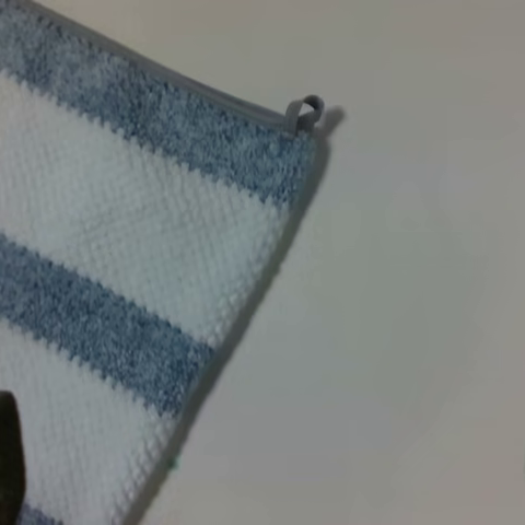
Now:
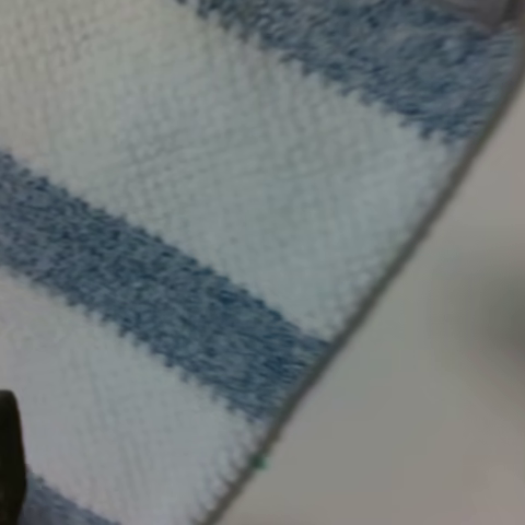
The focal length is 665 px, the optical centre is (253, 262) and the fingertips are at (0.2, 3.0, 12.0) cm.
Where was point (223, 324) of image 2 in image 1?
[141, 341]
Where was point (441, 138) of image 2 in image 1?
[272, 201]
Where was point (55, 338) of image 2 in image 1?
[23, 366]
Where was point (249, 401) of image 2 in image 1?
[159, 397]
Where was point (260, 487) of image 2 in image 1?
[174, 487]
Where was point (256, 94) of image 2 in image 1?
[160, 183]
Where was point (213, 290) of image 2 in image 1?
[135, 317]
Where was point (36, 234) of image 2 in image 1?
[16, 286]
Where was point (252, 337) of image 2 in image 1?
[160, 348]
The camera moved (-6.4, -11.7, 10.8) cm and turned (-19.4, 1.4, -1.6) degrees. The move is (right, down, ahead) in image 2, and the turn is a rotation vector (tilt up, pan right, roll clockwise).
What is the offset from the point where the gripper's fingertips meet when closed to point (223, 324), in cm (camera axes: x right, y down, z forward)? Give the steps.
Same point in image 1: (141, 341)
Lens distortion: small
Corrected for the turn = (141, 341) rotated by (19.4, -1.4, 1.6) degrees = (123, 109)
Shift in y = 109 − 324 = -215 px
Pixels from centre = 109 − 262 = -153 px
Depth = (focal length × move down − pixels from centre × move ahead) ÷ shift = (665 × (-11.7) − (-153) × 10.8) ÷ (-215) = (-7780.5 − (-1652.4)) ÷ (-215) = -6128.1 ÷ (-215) = 28.5 cm
Right of the camera = (x − centre x) × depth ÷ focal length = (223 − 253) × 28.5 ÷ 665 = -1.3 cm
Down from the camera = (y − centre y) × depth ÷ focal length = (324 − 262) × 28.5 ÷ 665 = 2.7 cm
Offset = (right, down, depth) − fingertips = (-1.3, 2.7, 28.5) − (0.2, 3.0, 12.0) = (-1.5, -0.3, 16.5) cm
If I closed now, would that point be between the fingertips? no
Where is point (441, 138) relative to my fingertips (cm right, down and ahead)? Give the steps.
Same point in image 1: (272, 201)
Lens distortion: small
Corrected for the turn = (272, 201) rotated by (19.4, -1.4, 1.6) degrees = (262, -43)
Shift in y = -43 − 138 = -181 px
Pixels from centre = -43 − 262 = -305 px
Depth = (focal length × move down − pixels from centre × move ahead) ÷ shift = (665 × (-11.7) − (-305) × 10.8) ÷ (-181) = (-7780.5 − (-3294)) ÷ (-181) = -4486.5 ÷ (-181) = 24.8 cm
Right of the camera = (x − centre x) × depth ÷ focal length = (441 − 253) × 24.8 ÷ 665 = 7.0 cm
Down from the camera = (y − centre y) × depth ÷ focal length = (138 − 262) × 24.8 ÷ 665 = -4.6 cm
Offset = (right, down, depth) − fingertips = (7.0, -4.6, 24.8) − (0.2, 3.0, 12.0) = (6.8, -7.6, 12.8) cm
If I closed now, would that point be between the fingertips? no
